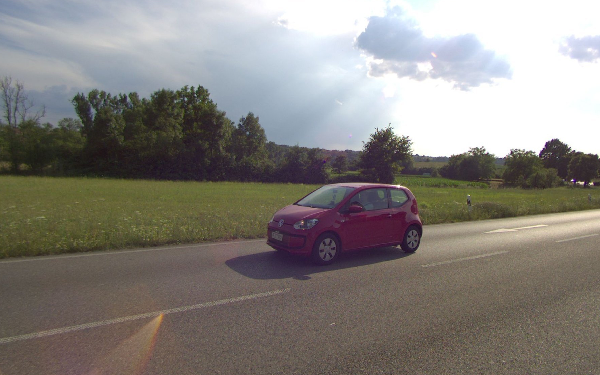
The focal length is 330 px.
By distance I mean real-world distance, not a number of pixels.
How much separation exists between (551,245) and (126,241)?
9.98 meters

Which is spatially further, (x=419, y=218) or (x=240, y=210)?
(x=240, y=210)

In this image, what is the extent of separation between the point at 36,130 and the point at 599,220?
45458 millimetres

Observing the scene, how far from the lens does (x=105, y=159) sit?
38.0 m

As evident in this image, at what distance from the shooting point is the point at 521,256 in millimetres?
7031

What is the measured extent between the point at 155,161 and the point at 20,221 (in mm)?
33865

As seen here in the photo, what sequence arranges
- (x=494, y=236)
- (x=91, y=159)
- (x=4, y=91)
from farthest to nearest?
(x=4, y=91)
(x=91, y=159)
(x=494, y=236)

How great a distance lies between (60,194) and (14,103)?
226 ft

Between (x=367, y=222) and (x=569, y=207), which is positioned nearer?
(x=367, y=222)

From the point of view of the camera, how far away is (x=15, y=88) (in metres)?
63.1

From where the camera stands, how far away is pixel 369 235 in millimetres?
6620

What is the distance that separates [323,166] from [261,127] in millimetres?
10681

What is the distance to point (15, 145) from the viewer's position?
33.6 m

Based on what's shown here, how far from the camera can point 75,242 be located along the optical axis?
676 centimetres

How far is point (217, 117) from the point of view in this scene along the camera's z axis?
4412 centimetres

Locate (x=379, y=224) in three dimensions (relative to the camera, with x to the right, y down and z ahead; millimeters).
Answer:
(1635, 724, 6820)

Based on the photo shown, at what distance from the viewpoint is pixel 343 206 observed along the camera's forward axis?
21.8ft

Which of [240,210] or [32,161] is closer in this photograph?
[240,210]

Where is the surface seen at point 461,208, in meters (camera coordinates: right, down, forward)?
(7.25, 0.89, 15.04)

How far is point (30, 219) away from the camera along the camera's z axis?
311 inches

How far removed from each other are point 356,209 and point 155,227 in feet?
15.9

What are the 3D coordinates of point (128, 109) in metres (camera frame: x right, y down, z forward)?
(-34.04, -14.91, 65.30)

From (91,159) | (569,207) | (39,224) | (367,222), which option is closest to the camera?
(367,222)
